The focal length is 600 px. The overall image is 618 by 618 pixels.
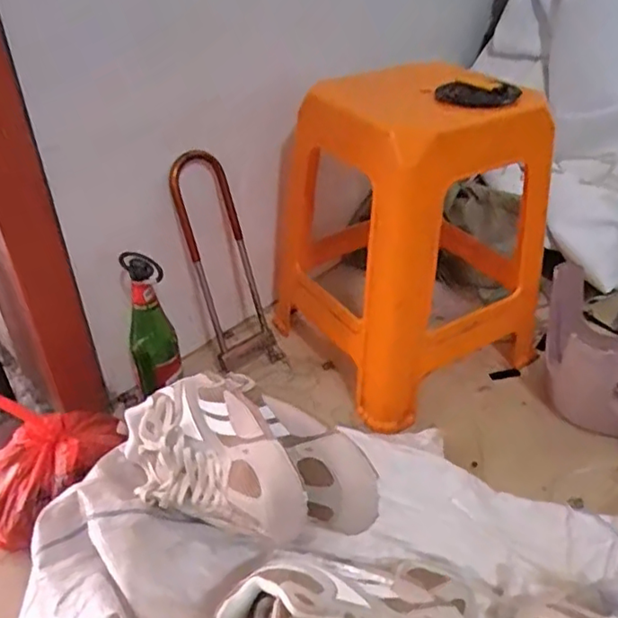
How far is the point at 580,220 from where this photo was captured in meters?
1.249

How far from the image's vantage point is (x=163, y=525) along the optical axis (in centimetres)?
66.3

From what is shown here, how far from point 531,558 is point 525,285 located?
1.391 feet

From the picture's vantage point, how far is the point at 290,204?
44.25 inches

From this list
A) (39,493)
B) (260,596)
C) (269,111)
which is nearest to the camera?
(260,596)

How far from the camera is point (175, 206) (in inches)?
40.48

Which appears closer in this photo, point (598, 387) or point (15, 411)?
point (15, 411)

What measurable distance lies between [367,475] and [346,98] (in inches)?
23.82

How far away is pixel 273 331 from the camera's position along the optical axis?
3.604ft

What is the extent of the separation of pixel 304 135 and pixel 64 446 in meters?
0.579

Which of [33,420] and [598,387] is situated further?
[598,387]

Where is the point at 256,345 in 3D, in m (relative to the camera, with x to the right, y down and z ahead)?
(-0.094, 0.065, 1.080)

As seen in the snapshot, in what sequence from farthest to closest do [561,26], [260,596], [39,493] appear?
[561,26]
[39,493]
[260,596]

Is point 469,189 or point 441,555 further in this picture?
point 469,189

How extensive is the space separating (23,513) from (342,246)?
2.358 feet

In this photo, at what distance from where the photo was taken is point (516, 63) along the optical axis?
4.520 ft

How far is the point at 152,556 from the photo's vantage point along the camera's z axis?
638mm

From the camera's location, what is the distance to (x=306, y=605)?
530mm

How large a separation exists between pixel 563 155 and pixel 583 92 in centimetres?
13.1

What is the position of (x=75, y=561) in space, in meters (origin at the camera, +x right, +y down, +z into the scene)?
(-0.245, 0.265, 0.632)

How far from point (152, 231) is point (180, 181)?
137 mm

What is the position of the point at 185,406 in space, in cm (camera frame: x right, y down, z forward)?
(-13.8, 10.9, 67.2)

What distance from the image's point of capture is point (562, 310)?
1040mm
